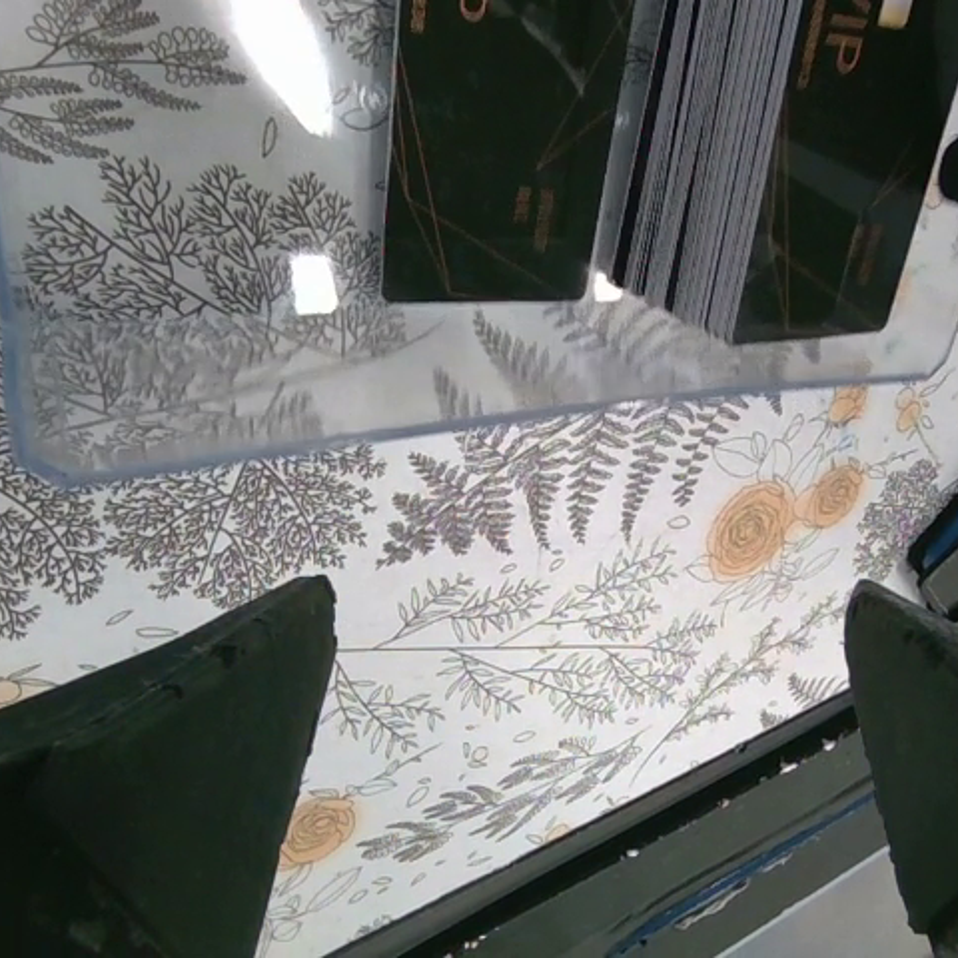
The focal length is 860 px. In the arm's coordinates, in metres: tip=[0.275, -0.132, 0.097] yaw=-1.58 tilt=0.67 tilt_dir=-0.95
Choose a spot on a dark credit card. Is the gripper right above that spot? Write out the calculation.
Dark credit card: pixel (509, 64)
Going straight down, the gripper lands at: (396, 421)
Offset right in the picture ~ 0.029 m
Offset up in the picture ~ 0.080 m
Picture right, in the arm's axes = (cos(yaw), sin(yaw)) = (cos(-1.58), sin(-1.58)) = (-0.009, -1.000)
Picture up, in the arm's axes = (-sin(yaw), cos(yaw)) = (1.000, -0.009)
Move = offset right * picture right + offset up * picture up = 0.029 * (-0.009, -1.000) + 0.080 * (1.000, -0.009) = (0.080, -0.030) m
Target = tip + move = (0.275, -0.132) + (0.080, -0.030) = (0.355, -0.162) m
Length of the move = sqrt(0.080**2 + (-0.030)**2) = 0.085 m
Lined up (within 0.02 m)? 0.085 >= 0.02, so no
